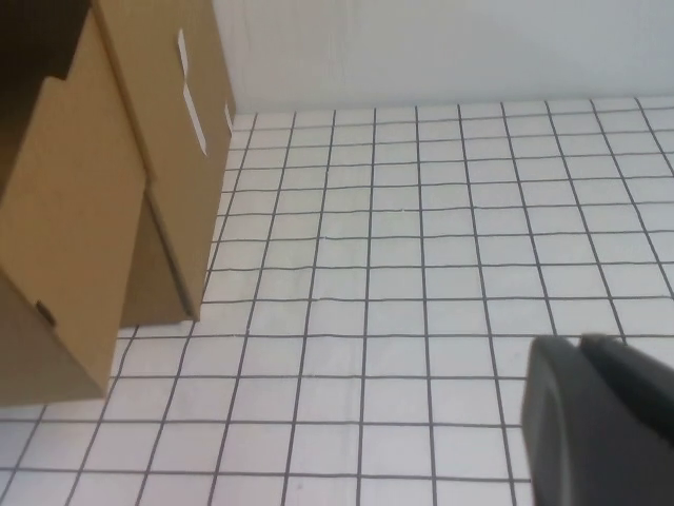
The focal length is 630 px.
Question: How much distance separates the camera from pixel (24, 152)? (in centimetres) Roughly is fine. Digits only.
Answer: 26

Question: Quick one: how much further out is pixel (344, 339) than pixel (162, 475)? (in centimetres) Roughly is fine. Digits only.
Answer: 7

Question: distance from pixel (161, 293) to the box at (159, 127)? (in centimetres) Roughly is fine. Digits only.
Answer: 13

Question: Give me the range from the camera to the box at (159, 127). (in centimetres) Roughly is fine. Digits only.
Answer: 44

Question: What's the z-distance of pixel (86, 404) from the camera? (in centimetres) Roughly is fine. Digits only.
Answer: 47

